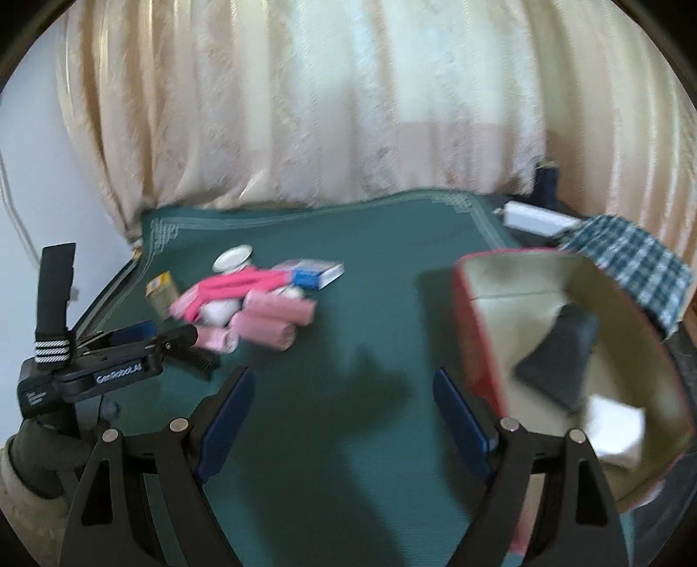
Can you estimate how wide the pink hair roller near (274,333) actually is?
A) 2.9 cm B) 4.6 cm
A
